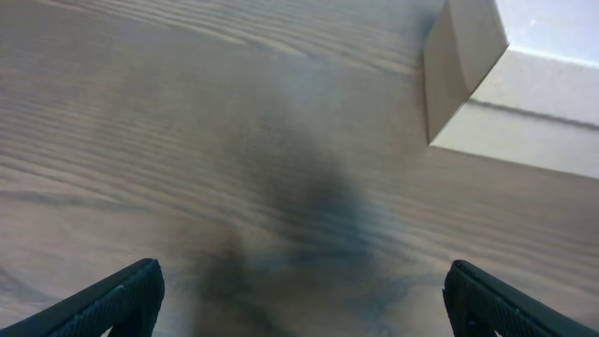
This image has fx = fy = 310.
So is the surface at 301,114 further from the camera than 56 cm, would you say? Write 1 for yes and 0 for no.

0

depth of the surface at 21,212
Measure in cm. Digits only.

19

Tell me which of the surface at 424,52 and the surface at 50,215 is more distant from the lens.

surface at 424,52

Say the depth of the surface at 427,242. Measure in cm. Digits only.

21

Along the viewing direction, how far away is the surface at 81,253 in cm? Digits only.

19

